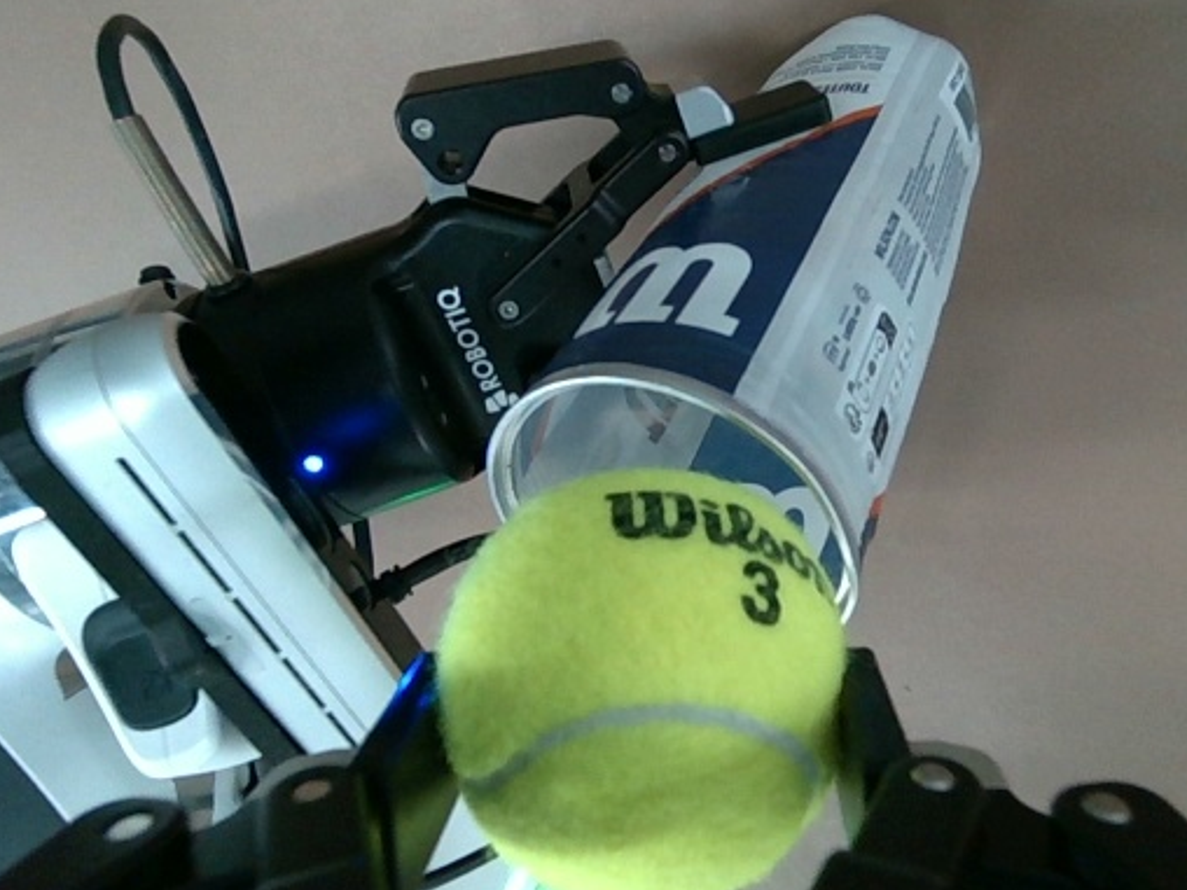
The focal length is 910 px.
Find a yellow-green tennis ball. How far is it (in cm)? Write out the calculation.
Position in the image: (641, 666)
Endpoints: (442, 690), (837, 690)
Size in the image = 837 − 442 = 395 px
Physical size ≈ 5.8 cm
Depth = focal length × physical size / size in the image = 910 × 5.8 / 395 = 13.4 cm
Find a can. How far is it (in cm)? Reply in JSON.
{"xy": [755, 351], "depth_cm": 15.0}
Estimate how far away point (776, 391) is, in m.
0.146
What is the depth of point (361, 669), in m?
0.183
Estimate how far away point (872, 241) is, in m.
0.188
